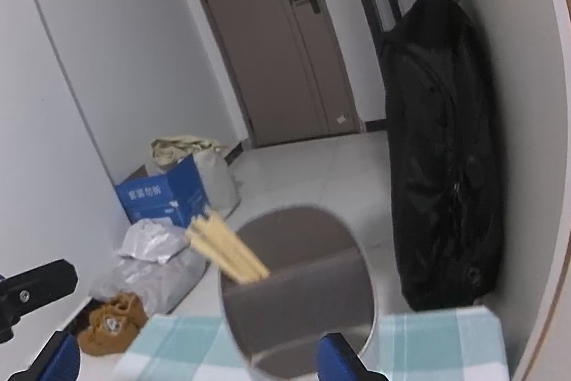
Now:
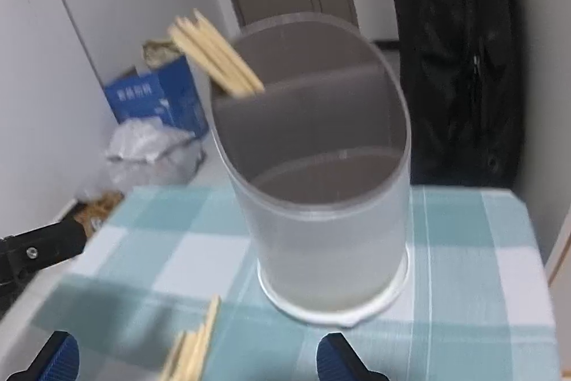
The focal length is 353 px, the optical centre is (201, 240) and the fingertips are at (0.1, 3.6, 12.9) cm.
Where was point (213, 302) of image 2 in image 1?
out of view
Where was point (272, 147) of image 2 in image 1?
[270, 324]
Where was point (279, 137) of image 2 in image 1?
[276, 315]
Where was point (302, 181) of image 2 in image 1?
[293, 357]
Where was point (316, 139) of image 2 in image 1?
[306, 315]
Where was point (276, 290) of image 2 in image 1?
out of view
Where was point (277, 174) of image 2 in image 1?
[274, 351]
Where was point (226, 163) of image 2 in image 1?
[236, 347]
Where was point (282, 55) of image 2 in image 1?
[280, 241]
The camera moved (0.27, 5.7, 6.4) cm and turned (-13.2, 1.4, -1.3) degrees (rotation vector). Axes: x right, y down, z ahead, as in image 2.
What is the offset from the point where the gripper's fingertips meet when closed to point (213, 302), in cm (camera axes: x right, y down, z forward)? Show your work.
Match in image 1: out of view, so can't triangulate
Depth ~ 26.7 cm
Right of the camera = (x - centre x) * depth / focal length = (213 - 201) * 26.7 / 353 = 0.9 cm
Down from the camera = (y - centre y) * depth / focal length = (302 - 240) * 26.7 / 353 = 4.7 cm
Offset = (right, down, depth) - fingertips = (0.9, 4.7, 26.7) - (0.1, 3.6, 12.9) = (0.8, 1.1, 13.8) cm
Would closing now pinch that exact spot? no
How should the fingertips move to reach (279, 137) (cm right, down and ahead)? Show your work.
Match in image 1: (276, 315)
Lens distortion: too large to triangulate
Depth ~ 19.5 cm
Right of the camera ~ 4.5 cm
Down from the camera ~ -5.9 cm
Offset = (right, down, depth) - fingertips = (4.5, -5.9, 19.5) - (0.1, 3.6, 12.9) = (4.4, -9.5, 6.6) cm
Would closing now pinch that exact spot? no
